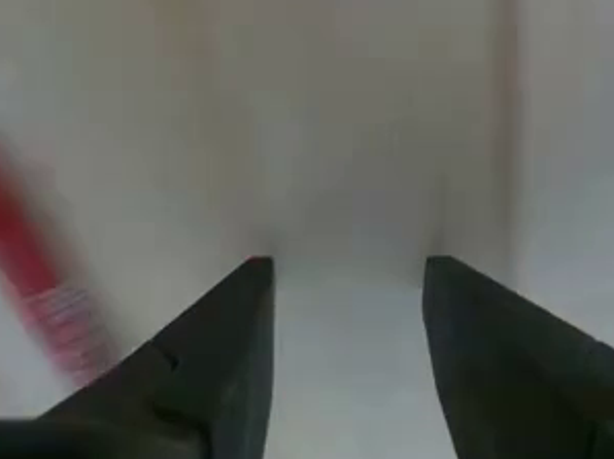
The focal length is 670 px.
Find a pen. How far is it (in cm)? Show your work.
Position in the image: (21, 278)
Edges: (3, 275), (52, 244)
Size in the image = sqrt((52 - 3)^2 + (275 - 244)^2) = 58 px
True size: about 1.0 cm
Distance from the camera = focal length * true size / size in the image = 670 * 1.0 / 58 = 11.6 cm
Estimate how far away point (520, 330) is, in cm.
7.8
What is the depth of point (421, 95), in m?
0.10
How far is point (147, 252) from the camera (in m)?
0.11
